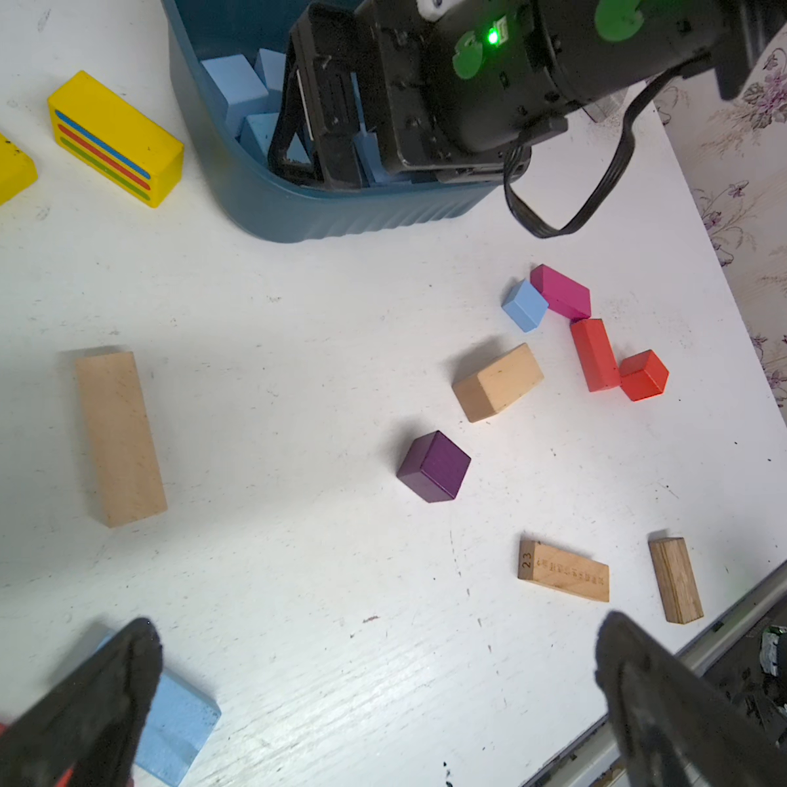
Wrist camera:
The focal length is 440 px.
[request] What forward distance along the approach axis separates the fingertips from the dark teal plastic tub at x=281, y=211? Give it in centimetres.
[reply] Approximately 19.5 centimetres.
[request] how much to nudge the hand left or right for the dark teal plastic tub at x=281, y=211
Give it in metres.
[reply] 0.055 metres to the left, roughly.
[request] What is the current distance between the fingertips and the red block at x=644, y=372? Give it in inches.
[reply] About 15.2 inches from the red block at x=644, y=372.
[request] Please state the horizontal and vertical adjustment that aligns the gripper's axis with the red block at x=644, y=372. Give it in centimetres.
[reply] The sideways and vertical offset from the gripper's axis to the red block at x=644, y=372 is 23.6 centimetres to the right and 8.0 centimetres down.
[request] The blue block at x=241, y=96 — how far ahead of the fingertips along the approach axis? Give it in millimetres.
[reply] Estimated 248 millimetres.
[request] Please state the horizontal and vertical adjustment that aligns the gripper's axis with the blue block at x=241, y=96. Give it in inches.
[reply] Go 3.3 inches to the left and 4.5 inches up.
